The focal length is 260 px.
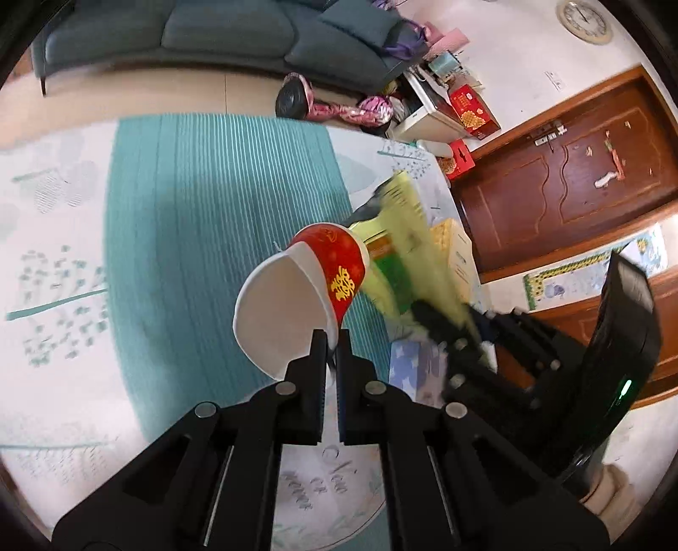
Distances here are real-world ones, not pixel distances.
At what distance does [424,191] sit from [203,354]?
0.374 m

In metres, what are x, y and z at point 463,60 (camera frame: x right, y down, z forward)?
(1.275, -2.044, 1.722)

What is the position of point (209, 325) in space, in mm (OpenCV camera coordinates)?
(-92, 43, 173)

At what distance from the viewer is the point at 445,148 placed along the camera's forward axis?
1.895 metres

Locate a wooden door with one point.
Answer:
[563, 170]

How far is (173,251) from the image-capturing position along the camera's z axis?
171 mm

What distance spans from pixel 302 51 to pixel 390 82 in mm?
833

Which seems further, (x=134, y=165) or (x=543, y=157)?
(x=543, y=157)

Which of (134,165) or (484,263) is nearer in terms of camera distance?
(134,165)

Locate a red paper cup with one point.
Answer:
(331, 271)

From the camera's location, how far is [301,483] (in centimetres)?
16.6

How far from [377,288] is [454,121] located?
203.2 cm

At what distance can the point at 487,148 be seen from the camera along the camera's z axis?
1838 millimetres

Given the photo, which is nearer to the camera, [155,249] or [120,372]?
[120,372]

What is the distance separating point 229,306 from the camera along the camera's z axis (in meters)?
0.185

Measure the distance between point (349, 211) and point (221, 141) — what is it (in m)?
0.153

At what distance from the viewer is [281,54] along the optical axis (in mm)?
1029

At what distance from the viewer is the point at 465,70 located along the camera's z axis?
1.658 metres

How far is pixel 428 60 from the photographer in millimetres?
1704
